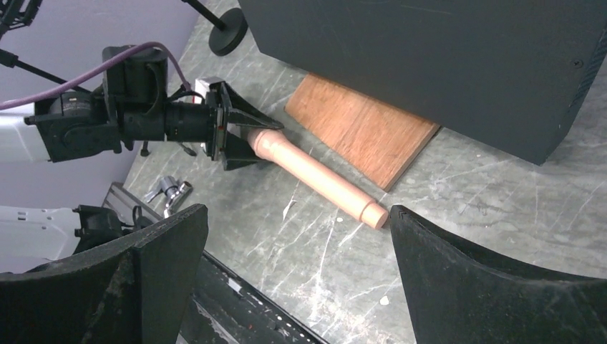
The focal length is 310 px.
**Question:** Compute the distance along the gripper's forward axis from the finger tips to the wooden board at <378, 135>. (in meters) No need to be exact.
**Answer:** It's 0.20 meters.

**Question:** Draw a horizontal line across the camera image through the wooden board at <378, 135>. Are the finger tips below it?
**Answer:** Yes.

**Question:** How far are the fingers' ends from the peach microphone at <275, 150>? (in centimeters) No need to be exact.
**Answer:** Close to 29 centimeters.

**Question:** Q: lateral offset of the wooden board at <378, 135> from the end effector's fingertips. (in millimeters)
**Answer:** 89 millimeters to the right.

